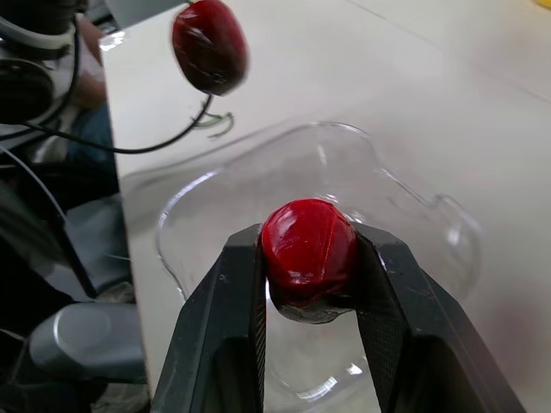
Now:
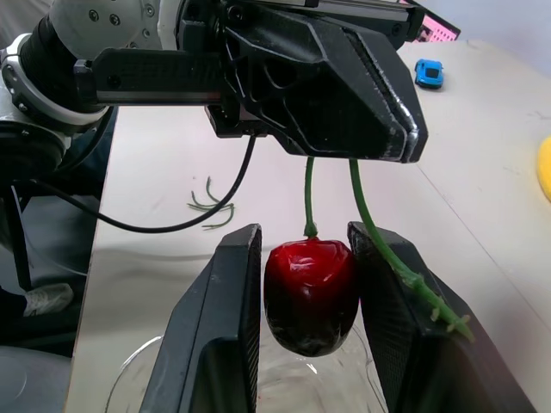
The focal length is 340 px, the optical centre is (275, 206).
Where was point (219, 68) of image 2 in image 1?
out of view
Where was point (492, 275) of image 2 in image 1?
[488, 83]
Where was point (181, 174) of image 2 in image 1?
[174, 107]
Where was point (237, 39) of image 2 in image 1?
out of view
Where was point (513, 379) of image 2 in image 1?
on the gripper
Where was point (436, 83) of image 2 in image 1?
out of view
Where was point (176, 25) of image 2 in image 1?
out of view
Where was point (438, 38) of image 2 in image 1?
out of view
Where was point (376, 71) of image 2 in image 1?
moved
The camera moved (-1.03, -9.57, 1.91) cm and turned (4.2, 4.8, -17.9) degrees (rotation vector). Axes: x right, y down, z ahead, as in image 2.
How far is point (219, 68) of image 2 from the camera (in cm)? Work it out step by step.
In image 1: out of view, so can't triangulate
Depth ≈ 11.1 cm
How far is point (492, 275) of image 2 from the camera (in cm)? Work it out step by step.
In image 1: (488, 83)
Lens distortion: small
With the camera's turn undone = (488, 83) rotated by (-4.2, -4.8, 17.9) degrees = (469, 177)
Parallax in y = 177 - 275 = -98 px
Pixels from centre = 177 - 206 = -29 px
Depth = (focal length × move down - pixels from centre × move ahead) / parallax = (340 × (-9.57) - (-29) × 1.91) / (-98) = (-3253.8 - (-55.39)) / (-98) = -3198.41 / (-98) = 32.6 cm
